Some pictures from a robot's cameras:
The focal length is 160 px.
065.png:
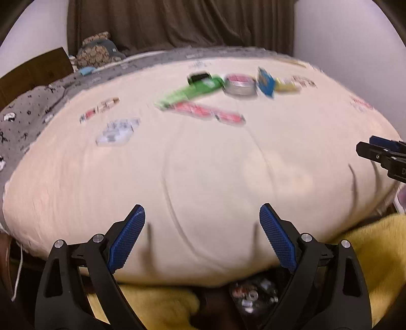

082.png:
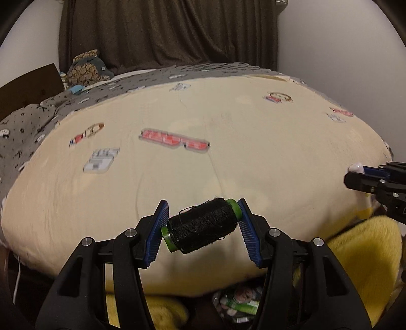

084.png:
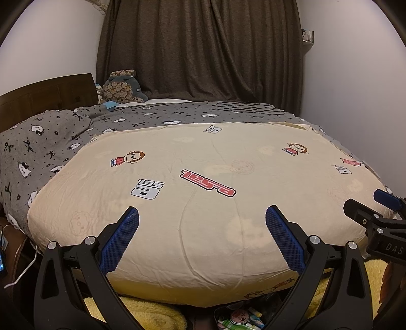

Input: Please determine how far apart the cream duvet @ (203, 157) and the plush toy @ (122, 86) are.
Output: 155.2 centimetres
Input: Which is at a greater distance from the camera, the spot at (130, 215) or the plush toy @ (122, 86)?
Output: the plush toy @ (122, 86)
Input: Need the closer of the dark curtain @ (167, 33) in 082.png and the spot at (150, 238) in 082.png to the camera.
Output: the spot at (150, 238) in 082.png
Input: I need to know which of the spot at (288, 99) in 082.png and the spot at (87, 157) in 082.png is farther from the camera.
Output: the spot at (288, 99) in 082.png
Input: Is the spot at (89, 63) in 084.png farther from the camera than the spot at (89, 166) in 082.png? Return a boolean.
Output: true
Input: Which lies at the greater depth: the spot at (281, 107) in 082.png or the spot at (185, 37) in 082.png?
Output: the spot at (185, 37) in 082.png
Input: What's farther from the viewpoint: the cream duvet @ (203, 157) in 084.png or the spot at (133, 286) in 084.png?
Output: the cream duvet @ (203, 157) in 084.png
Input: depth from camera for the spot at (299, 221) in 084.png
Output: 24.3 centimetres
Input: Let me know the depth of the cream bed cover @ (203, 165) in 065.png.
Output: 16.0 centimetres
